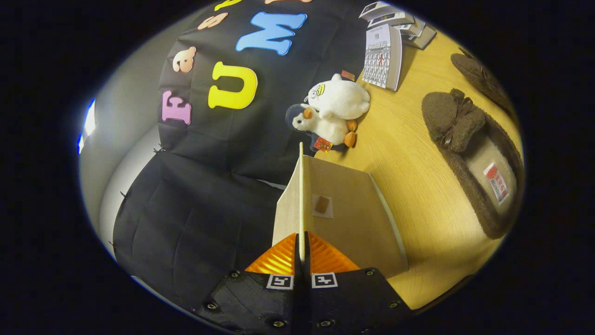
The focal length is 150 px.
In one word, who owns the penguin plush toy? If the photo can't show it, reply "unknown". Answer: Unknown
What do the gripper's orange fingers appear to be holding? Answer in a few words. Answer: A light wooden panel
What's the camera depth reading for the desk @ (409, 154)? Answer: Around 23.3 centimeters.
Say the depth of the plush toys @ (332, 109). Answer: Around 39.2 centimeters.
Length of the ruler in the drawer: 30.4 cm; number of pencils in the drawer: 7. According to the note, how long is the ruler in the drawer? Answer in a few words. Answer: 30.4 cm
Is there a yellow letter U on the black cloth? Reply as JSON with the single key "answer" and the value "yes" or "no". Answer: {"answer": "yes"}
